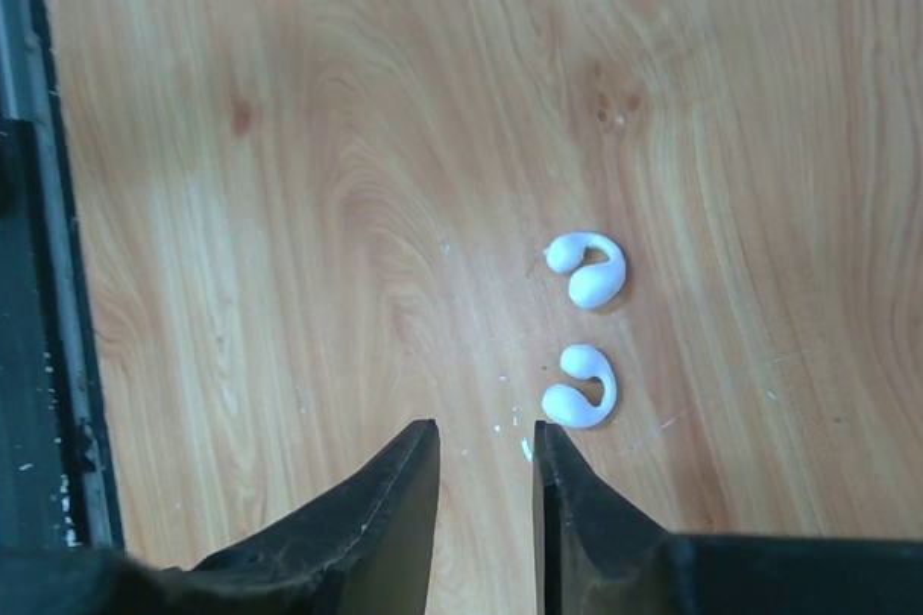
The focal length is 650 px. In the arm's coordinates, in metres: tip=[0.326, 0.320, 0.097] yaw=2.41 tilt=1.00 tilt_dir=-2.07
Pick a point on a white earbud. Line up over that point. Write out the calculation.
White earbud: pixel (597, 281)
Going straight down, the gripper lands at: (571, 429)
Gap right in the image ≈ 0.013 m
Gap up in the image ≈ 0.048 m
Image right, in the arm's axes = (cos(yaw), sin(yaw)) = (cos(2.41), sin(2.41)) = (-0.744, 0.668)
Image up, in the arm's axes = (-sin(yaw), cos(yaw)) = (-0.668, -0.744)
Move = gap right × image right + gap up × image up = 0.013 × (-0.744, 0.668) + 0.048 × (-0.668, -0.744) = (-0.042, -0.027) m
New position = tip + move = (0.326, 0.320) + (-0.042, -0.027) = (0.284, 0.293) m
Distance to move = √((-0.042)² + (-0.027)²) = 0.050 m
Lined up before the move (within 0.02 m)? 0.050 ≥ 0.02, so no
